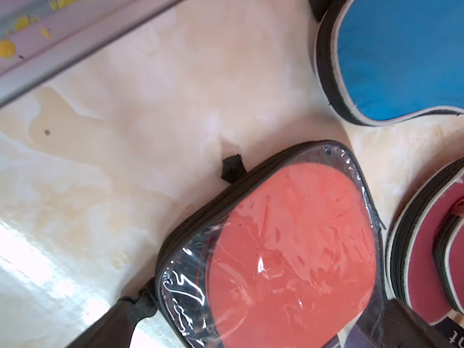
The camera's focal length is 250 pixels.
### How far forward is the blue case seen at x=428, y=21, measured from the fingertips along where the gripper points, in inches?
6.1 inches

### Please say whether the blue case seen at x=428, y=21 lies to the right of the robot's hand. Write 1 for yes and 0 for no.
1

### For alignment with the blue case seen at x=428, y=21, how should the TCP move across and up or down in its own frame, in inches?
5.2 inches to the right, then 3.9 inches up

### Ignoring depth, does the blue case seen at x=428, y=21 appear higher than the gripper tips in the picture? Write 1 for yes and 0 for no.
1

